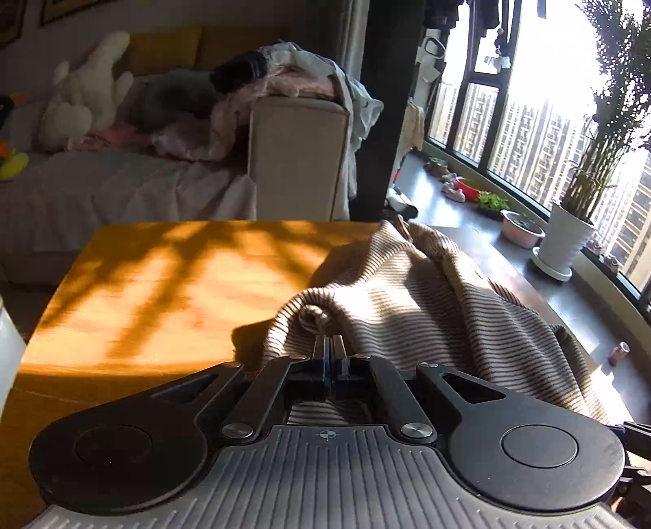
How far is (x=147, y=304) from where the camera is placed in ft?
0.791

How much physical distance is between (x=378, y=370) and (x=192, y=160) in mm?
834

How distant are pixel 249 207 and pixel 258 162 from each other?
0.380 feet

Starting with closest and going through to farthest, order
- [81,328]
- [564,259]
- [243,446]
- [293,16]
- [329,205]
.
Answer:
[243,446] → [81,328] → [329,205] → [293,16] → [564,259]

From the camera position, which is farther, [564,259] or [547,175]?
[547,175]

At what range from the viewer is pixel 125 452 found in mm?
45

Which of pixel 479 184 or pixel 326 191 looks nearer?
pixel 326 191

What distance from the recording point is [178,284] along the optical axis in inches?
10.67

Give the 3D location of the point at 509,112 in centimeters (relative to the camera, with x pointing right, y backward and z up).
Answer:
(162.6, -207.3, 138.4)

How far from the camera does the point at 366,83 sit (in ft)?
3.413

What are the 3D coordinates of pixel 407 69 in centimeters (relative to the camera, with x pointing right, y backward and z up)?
(34.3, -106.1, 84.4)

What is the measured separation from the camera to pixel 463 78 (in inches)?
102.17

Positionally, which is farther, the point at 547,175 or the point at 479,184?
the point at 479,184

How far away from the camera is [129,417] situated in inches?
2.22

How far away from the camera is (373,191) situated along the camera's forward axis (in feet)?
4.476

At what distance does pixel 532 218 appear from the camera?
73.78 inches

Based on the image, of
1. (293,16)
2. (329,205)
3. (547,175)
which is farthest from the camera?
(547,175)

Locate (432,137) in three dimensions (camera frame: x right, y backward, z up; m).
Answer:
(1.337, -3.426, 1.646)

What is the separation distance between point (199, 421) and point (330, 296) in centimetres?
16.9

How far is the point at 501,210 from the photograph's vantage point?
2.008 m

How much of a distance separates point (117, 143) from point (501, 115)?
2.859 metres

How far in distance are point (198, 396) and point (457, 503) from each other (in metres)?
0.071

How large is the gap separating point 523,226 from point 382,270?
2063 mm
